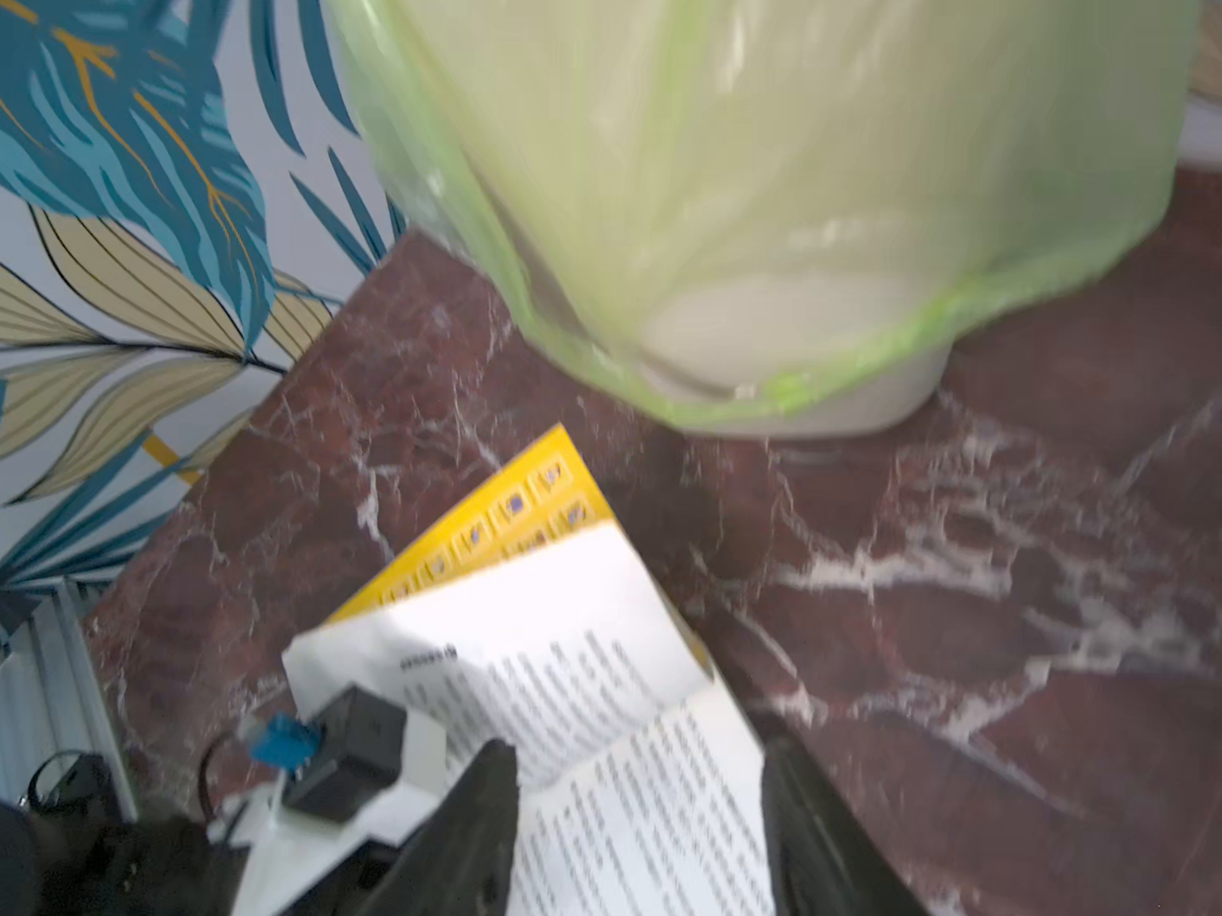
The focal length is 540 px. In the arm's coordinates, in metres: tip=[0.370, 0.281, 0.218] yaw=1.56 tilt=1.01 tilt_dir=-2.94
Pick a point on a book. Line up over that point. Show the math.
Book: pixel (541, 649)
Going straight down, the gripper lands at: (771, 778)
Error right in the picture ~ -0.077 m
Error up in the picture ~ 0.042 m
Picture right, in the arm's axes = (cos(yaw), sin(yaw)) = (cos(1.56), sin(1.56)) = (0.011, 1.000)
Picture up, in the arm's axes = (-sin(yaw), cos(yaw)) = (-1.000, 0.011)
Move = error right * picture right + error up * picture up = -0.077 * (0.011, 1.000) + 0.042 * (-1.000, 0.011) = (-0.043, -0.077) m
Target = tip + move = (0.370, 0.281) + (-0.043, -0.077) = (0.327, 0.204) m
Length of the move = sqrt((-0.043)**2 + (-0.077)**2) = 0.088 m
Lined up before the move (within 0.02 m)? 0.088 >= 0.02, so no
